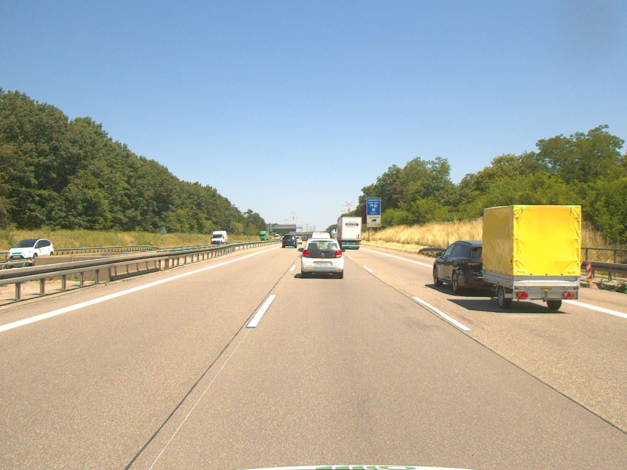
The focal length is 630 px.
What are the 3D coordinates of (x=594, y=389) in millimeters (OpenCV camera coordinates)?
(2936, 1543, 6544)

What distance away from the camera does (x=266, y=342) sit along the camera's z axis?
362 inches

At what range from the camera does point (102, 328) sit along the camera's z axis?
10.6 meters

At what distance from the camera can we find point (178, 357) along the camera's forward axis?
8039mm

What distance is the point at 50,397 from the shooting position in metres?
6.05

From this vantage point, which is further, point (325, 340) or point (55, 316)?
point (55, 316)

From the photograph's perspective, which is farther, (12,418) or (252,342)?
(252,342)

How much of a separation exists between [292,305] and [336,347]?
18.5 ft

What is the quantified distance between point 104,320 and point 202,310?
7.24ft

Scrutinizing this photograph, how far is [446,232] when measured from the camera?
64.3 meters

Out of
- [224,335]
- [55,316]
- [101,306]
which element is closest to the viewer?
[224,335]

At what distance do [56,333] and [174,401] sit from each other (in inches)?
189

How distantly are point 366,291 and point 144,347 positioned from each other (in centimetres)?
999

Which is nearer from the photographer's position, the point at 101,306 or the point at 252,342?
the point at 252,342

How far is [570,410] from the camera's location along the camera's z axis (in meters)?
5.71

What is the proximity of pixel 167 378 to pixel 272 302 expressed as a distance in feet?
26.0

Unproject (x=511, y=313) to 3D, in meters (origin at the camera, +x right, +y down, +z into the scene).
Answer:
(4.17, 1.58, 13.25)

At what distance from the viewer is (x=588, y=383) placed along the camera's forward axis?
22.4ft

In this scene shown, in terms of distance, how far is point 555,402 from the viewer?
594 centimetres

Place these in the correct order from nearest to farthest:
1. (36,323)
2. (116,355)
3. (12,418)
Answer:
(12,418), (116,355), (36,323)

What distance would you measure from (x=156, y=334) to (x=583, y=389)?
246 inches

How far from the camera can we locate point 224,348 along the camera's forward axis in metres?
8.80

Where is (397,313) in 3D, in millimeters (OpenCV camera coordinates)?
(1759, 1560, 13109)
